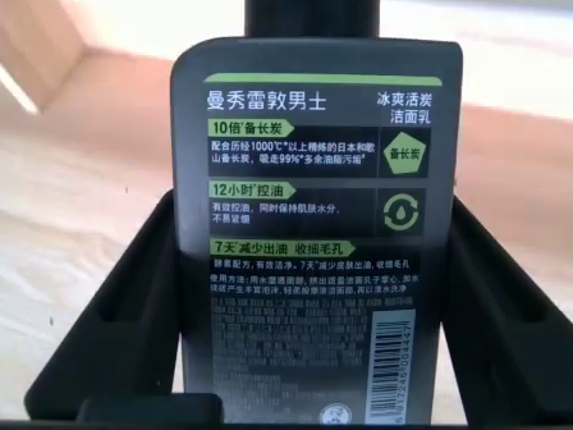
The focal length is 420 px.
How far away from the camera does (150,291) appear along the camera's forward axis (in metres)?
0.085

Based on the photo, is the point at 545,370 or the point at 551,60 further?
the point at 551,60

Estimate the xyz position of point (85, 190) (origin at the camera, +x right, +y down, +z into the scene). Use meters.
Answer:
(-0.197, -0.024, 0.400)

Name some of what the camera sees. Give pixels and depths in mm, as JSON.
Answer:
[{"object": "black tube", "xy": [317, 150], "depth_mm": 88}]

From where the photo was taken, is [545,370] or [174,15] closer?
[545,370]

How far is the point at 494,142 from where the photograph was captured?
379mm

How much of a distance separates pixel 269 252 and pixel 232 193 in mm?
15

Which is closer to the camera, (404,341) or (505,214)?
(404,341)

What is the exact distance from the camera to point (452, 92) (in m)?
0.088

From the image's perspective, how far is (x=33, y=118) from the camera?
1.484 feet

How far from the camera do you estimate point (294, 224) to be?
0.298ft

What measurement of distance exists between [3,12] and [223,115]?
443 millimetres

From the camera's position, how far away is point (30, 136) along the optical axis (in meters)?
0.441

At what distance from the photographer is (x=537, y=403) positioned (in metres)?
0.064

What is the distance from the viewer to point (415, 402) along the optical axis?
10.2cm

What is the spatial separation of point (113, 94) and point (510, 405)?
1.575 feet

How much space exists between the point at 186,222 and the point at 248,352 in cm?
3.4

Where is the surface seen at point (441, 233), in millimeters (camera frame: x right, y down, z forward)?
(35, 4, 95)
